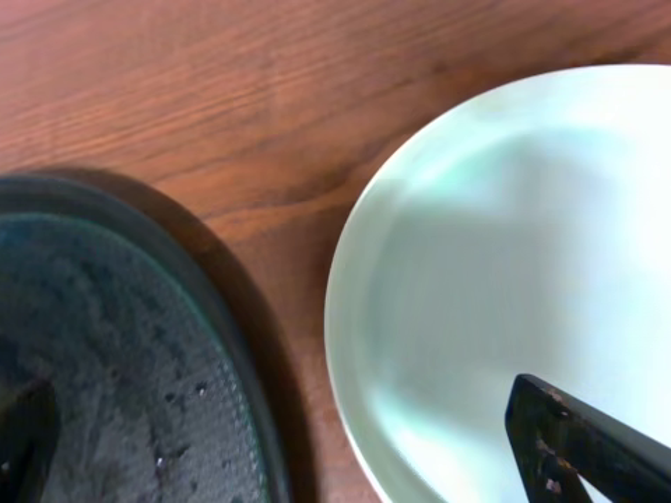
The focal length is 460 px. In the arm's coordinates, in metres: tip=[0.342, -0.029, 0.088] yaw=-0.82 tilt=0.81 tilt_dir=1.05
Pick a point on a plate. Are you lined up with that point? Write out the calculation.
Plate: at (531, 252)
Spot straight below the gripper: (333, 413)
Offset right in the picture ≈ 0.076 m
Offset up in the picture ≈ 0.060 m
Picture right, in the arm's axes = (cos(yaw), sin(yaw)) = (cos(-0.82), sin(-0.82)) = (0.682, -0.731)
Picture up, in the arm's axes = (-sin(yaw), cos(yaw)) = (0.731, 0.682)
Move = offset right × picture right + offset up × picture up = 0.076 × (0.682, -0.731) + 0.060 × (0.731, 0.682) = (0.096, -0.015) m
Target = tip + move = (0.342, -0.029) + (0.096, -0.015) = (0.438, -0.044) m
Length of the move = √(0.096² + (-0.015)²) = 0.097 m
Lined up (within 0.02 m)? 0.097 ≥ 0.02, so no
